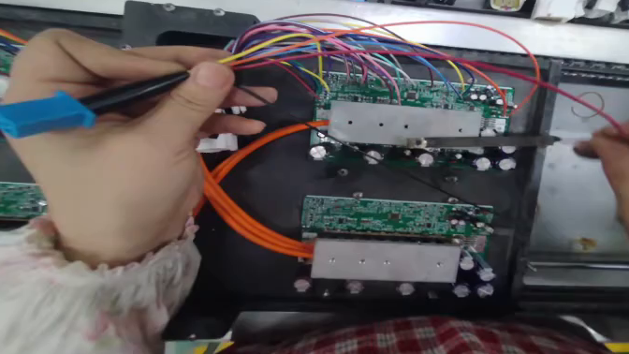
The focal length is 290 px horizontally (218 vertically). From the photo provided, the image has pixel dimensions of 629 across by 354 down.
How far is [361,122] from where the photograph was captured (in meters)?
0.203

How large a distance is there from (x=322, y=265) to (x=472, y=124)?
178mm

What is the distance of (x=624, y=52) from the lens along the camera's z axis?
174mm

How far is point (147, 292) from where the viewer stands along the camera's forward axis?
0.619 ft

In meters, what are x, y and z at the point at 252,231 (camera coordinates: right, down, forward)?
(-0.042, 0.052, 0.247)

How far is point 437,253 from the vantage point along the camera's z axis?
222 millimetres

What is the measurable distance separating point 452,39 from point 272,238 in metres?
0.255

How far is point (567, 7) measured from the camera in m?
0.166

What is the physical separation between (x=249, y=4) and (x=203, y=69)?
0.123m

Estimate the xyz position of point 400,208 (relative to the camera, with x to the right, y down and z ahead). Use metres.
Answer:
(0.074, 0.036, 0.247)

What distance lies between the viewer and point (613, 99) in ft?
0.900

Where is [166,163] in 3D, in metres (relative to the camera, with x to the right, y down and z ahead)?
(-0.060, -0.009, 0.145)

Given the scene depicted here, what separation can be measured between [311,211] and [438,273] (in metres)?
0.119

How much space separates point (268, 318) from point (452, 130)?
262mm

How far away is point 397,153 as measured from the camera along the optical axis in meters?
0.233

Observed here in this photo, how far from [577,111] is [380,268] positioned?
33.6cm

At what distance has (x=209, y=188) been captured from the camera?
0.806 feet

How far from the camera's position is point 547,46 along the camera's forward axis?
186 mm
